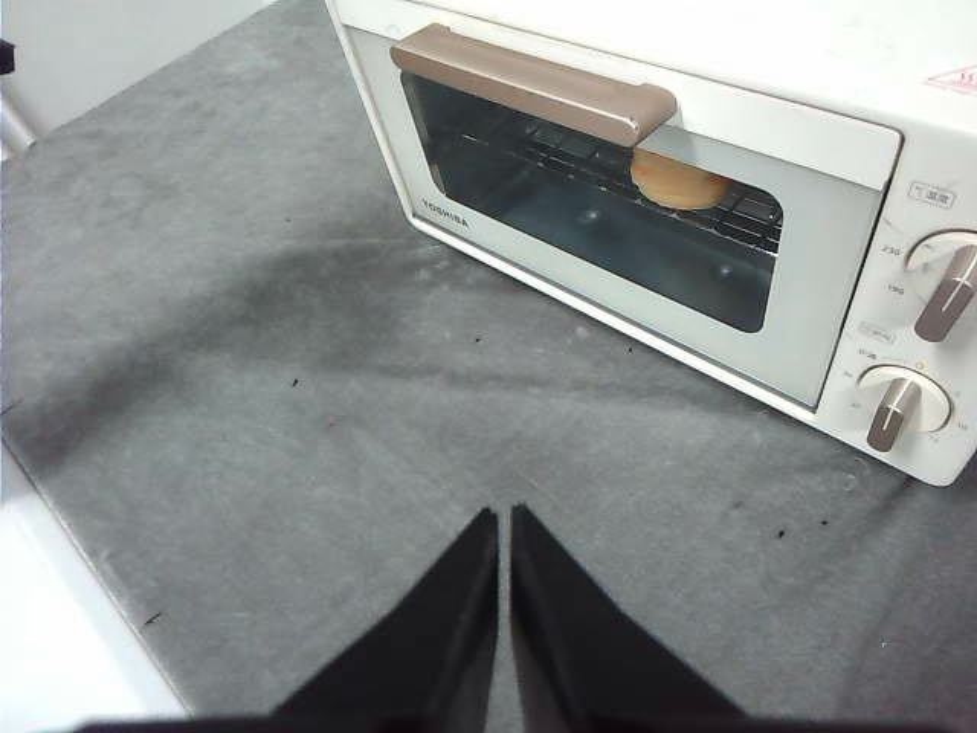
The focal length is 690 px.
I'm curious how wide the beige handle is. (in cm)
Answer:
2.3 cm
i need the depth for the beige handle
A: 25.2 cm
B: 38.4 cm
C: 58.6 cm
D: 89.5 cm
Answer:
A
depth from camera for the oven
A: 31.5 cm
B: 68.2 cm
Answer:
A
